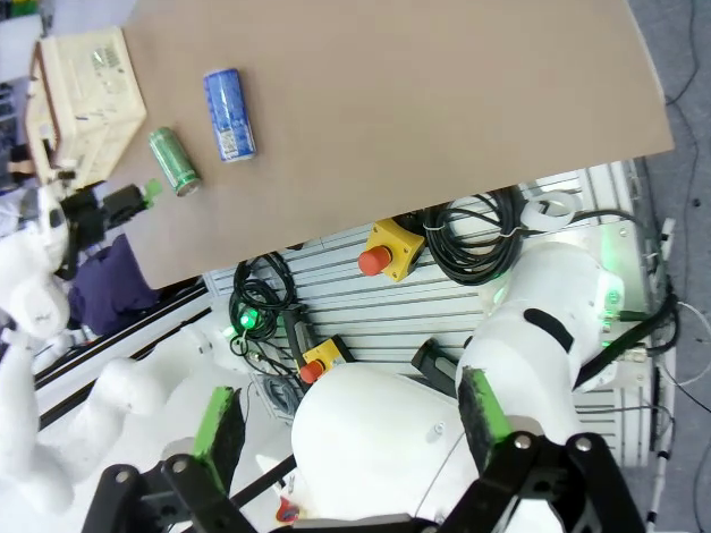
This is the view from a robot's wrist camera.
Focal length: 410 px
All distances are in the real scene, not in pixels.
Between pixel 524,315 and pixel 335,33, the distance is 37 cm.
Out of pixel 477,394 and pixel 510,225, the one further from the camera is pixel 510,225.
Pixel 636,296 sits 44 cm from the camera.
